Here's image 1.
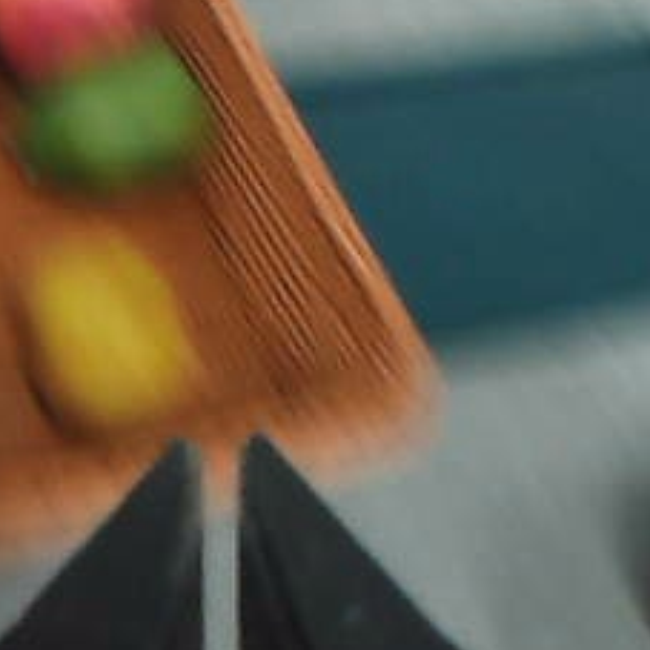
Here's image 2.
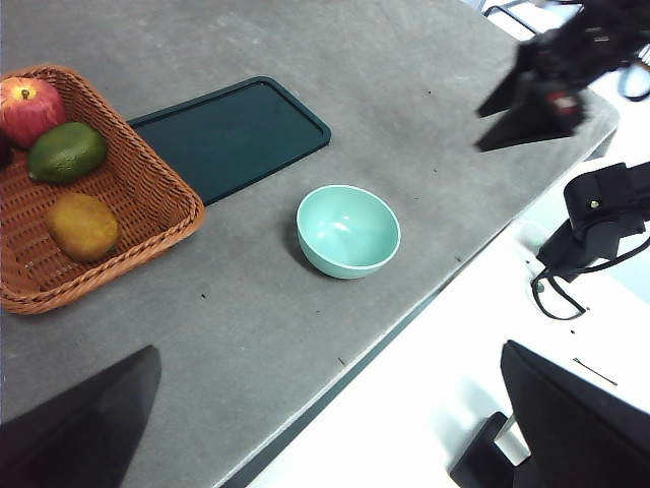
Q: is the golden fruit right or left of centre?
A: left
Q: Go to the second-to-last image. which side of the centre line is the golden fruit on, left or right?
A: left
